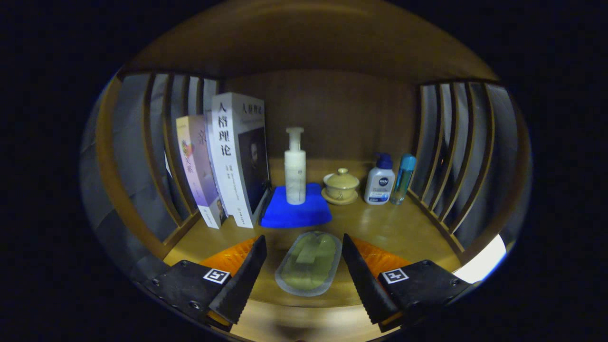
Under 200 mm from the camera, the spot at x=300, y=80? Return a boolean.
False
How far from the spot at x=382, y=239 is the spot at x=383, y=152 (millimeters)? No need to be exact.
distance from the spot at x=383, y=152 to the spot at x=382, y=239 is roughly 252 mm
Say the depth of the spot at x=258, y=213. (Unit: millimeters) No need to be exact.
Looking through the camera, the spot at x=258, y=213 is about 301 mm away.
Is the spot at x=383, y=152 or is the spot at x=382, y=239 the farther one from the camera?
Out of the spot at x=383, y=152 and the spot at x=382, y=239, the one further from the camera is the spot at x=383, y=152.
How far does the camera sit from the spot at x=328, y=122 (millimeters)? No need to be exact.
The spot at x=328, y=122 has a depth from the camera of 345 mm.
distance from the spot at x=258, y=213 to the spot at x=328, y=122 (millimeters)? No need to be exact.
The segment joining the spot at x=258, y=213 and the spot at x=328, y=122 has a length of 280 mm.
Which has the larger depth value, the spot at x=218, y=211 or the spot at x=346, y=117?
Between the spot at x=218, y=211 and the spot at x=346, y=117, the more distant from the lens is the spot at x=346, y=117.
